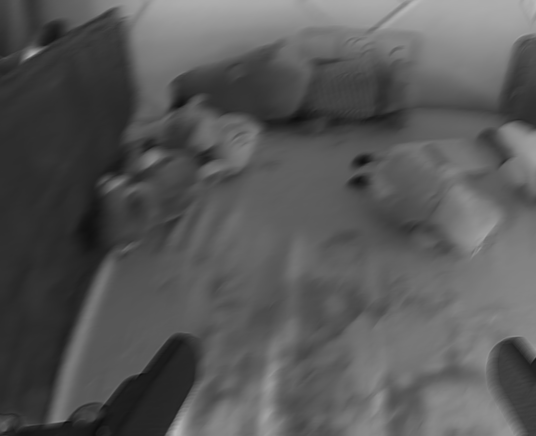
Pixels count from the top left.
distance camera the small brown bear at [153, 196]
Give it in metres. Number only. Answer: 0.440
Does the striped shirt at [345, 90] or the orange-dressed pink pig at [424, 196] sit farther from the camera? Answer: striped shirt
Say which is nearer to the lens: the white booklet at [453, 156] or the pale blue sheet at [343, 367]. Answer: pale blue sheet
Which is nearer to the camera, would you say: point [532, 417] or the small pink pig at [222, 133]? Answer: point [532, 417]
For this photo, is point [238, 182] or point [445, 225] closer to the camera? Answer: point [445, 225]
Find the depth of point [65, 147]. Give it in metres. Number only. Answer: 0.359
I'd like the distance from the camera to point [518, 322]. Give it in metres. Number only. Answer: 0.342
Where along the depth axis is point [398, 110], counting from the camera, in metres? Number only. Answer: 0.658
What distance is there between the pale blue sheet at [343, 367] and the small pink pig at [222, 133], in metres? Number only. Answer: 0.422
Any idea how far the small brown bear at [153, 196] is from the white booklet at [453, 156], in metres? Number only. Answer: 0.517
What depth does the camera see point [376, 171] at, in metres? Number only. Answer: 0.471
